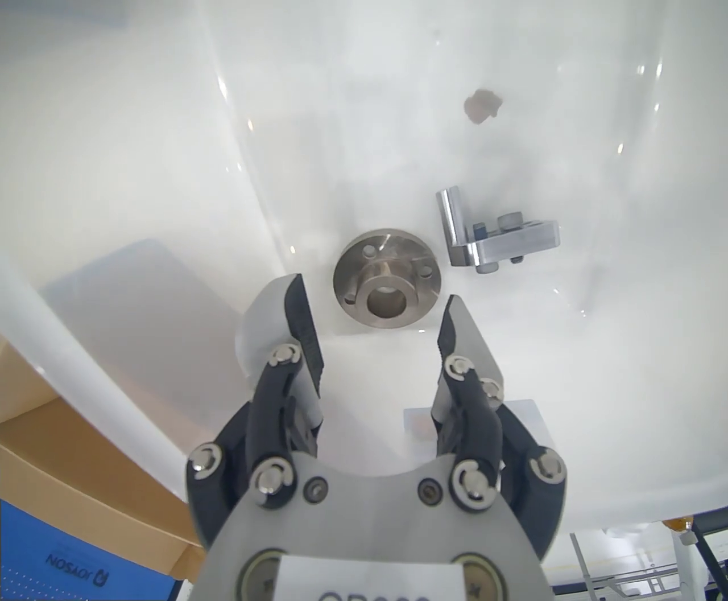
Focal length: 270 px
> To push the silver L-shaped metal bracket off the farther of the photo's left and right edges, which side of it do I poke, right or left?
right
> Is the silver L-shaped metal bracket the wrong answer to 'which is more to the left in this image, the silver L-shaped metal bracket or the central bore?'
yes
